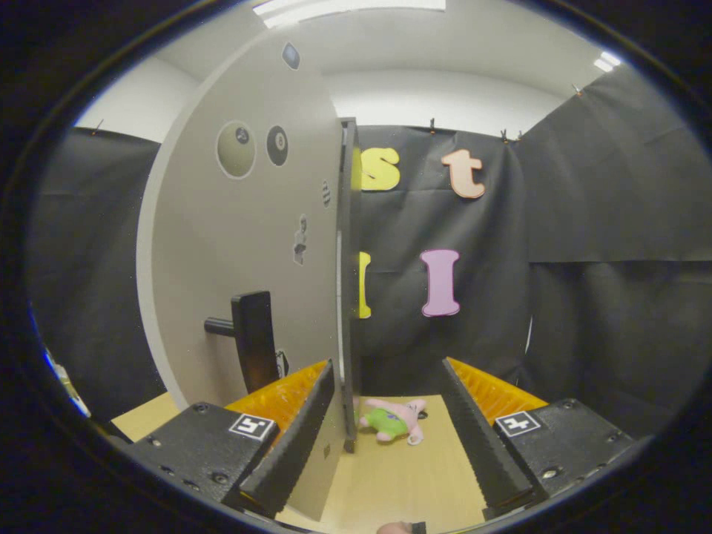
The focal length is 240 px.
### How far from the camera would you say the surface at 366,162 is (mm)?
964 mm.

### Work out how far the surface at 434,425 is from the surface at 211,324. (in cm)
78.4 cm.

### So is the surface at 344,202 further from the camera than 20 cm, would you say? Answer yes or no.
Yes.

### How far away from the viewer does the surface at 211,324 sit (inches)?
5.9 in.

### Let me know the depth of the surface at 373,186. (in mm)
957 mm.

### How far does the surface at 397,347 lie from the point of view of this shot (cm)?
93.3 cm.

